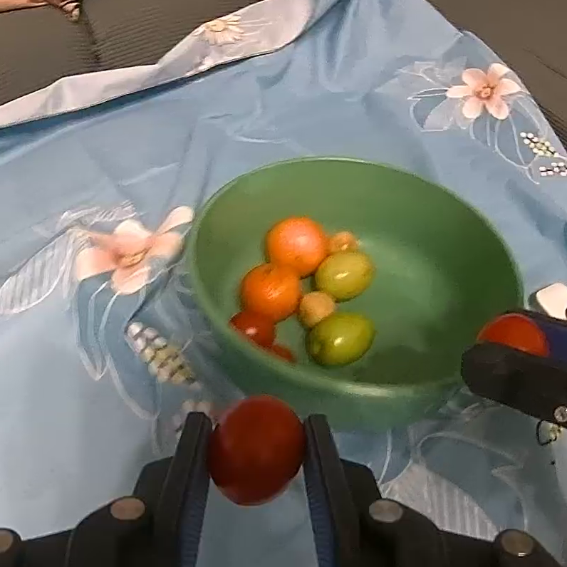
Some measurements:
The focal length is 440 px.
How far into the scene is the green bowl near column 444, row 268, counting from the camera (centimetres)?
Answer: Depth: 31.7 centimetres.
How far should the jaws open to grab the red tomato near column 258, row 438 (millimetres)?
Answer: About 28 millimetres across.
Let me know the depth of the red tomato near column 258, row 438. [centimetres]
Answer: I'd estimate 10.5 centimetres.
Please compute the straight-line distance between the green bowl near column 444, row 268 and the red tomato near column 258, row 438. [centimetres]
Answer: Straight line: 26.4 centimetres.
